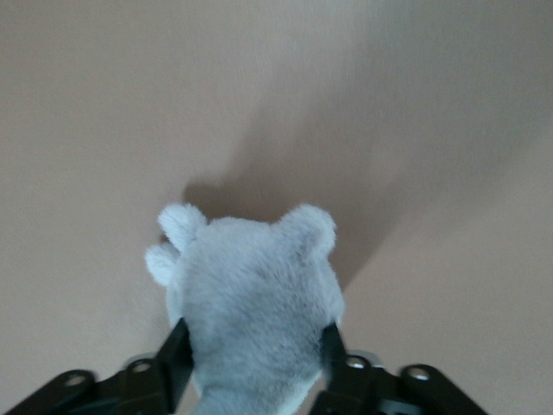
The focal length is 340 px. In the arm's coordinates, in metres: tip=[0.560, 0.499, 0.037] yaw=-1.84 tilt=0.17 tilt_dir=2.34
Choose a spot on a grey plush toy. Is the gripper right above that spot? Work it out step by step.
Grey plush toy: pixel (251, 303)
Spot straight below the gripper: (256, 330)
Offset right in the picture ≈ 0.003 m
Offset up in the picture ≈ 0.028 m
Picture right, in the arm's axes = (cos(yaw), sin(yaw)) = (cos(-1.84), sin(-1.84)) = (-0.266, -0.964)
Picture up, in the arm's axes = (-sin(yaw), cos(yaw)) = (0.964, -0.266)
Move = offset right × picture right + offset up × picture up = 0.003 × (-0.266, -0.964) + 0.028 × (0.964, -0.266) = (0.026, -0.010) m
New position = tip + move = (0.560, 0.499) + (0.026, -0.010) = (0.586, 0.489) m
Distance to move = √(0.026² + (-0.010)²) = 0.028 m
Lined up (within 0.02 m)? 0.028 ≥ 0.02, so no
